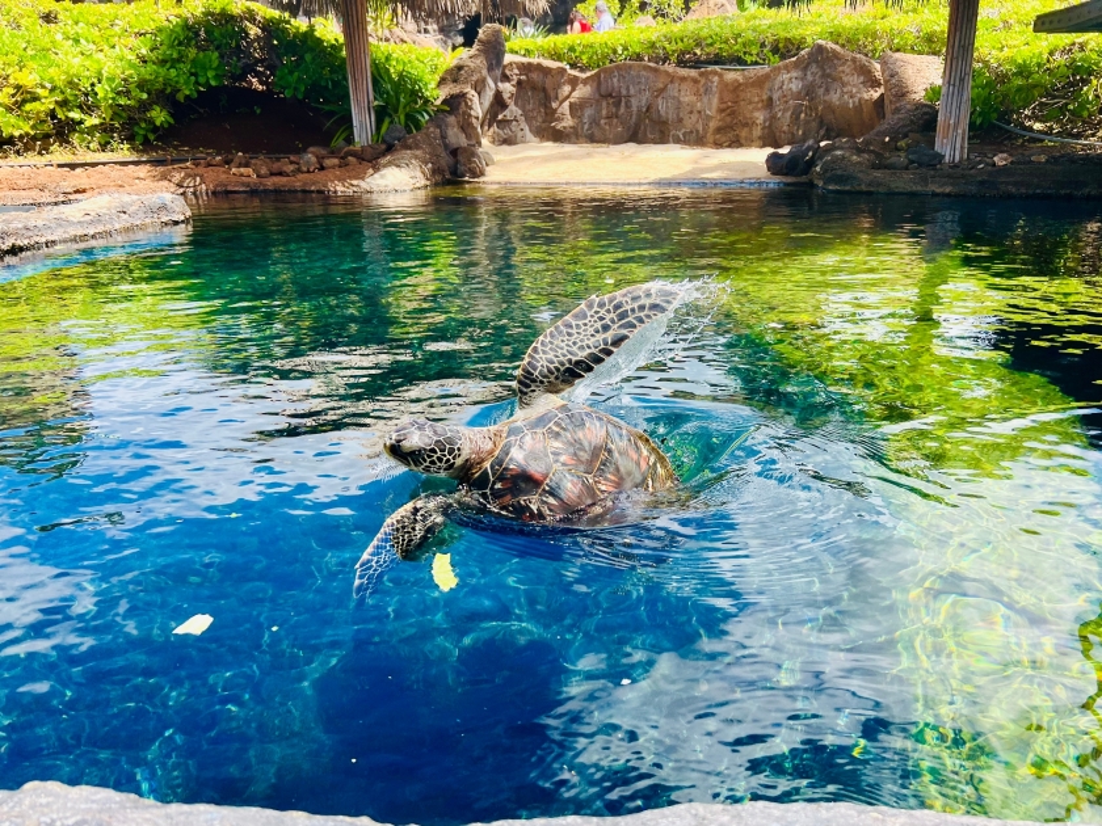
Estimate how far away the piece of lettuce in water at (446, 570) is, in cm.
343.6
